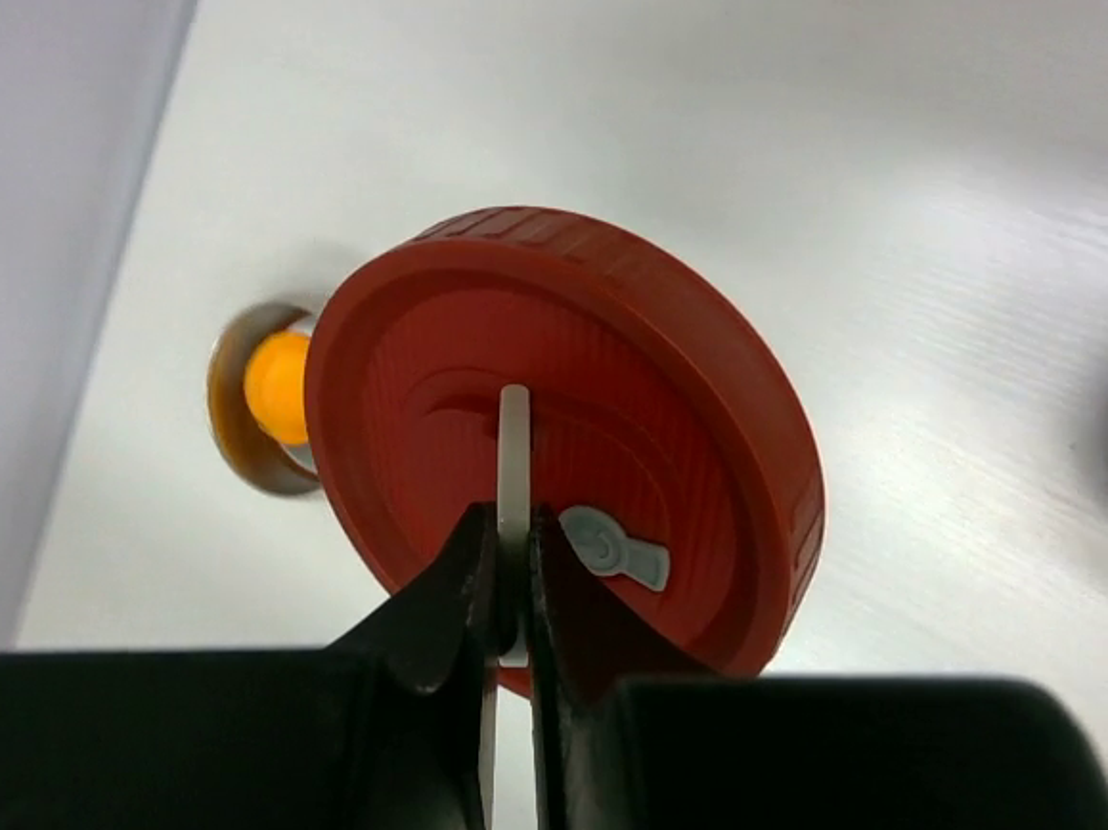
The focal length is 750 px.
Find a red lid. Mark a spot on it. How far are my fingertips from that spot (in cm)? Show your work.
Where the fingertips would meet: at (510, 518), depth ≈ 14.9 cm
Red lid: at (672, 429), depth ≈ 13.4 cm
Forward = object depth - fingertip depth = 13.4 - 14.9 = -1.5 cm
Right of the fingertips ≈ 2.9 cm
Down from the fingertips ≈ -1.8 cm
Straight-line distance = √(forward² + right² + down²) = √((-1.5)² + 2.9² + (-1.8)²) = 3.7 cm
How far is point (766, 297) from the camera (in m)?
0.360
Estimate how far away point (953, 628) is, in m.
0.344
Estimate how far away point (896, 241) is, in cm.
33.6
